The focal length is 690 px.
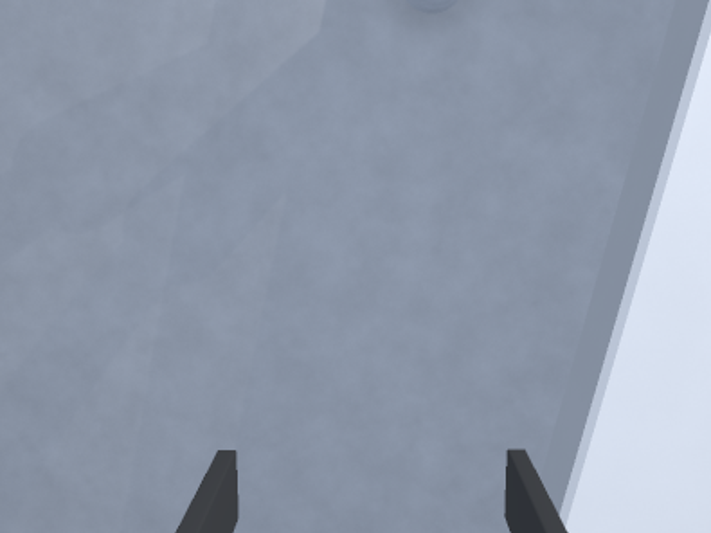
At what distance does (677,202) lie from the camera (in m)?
0.18

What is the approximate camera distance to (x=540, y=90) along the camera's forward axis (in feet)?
3.07

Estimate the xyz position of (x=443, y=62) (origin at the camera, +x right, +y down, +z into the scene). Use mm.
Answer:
(120, -277, 939)

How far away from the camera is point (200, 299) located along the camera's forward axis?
1.01 m

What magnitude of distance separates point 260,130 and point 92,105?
0.768 ft

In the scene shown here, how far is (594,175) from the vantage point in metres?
0.95

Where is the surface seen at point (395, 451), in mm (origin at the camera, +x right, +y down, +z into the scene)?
(59, 275, 1025)

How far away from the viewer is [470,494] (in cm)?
102.8

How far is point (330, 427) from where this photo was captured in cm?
102.6

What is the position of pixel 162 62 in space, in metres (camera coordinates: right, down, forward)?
(-0.263, -0.279, 0.962)

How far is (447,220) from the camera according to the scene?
97.0cm

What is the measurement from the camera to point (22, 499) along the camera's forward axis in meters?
1.07

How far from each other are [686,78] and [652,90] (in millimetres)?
24

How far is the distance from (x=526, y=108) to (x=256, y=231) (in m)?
0.41

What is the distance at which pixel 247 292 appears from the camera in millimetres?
1003
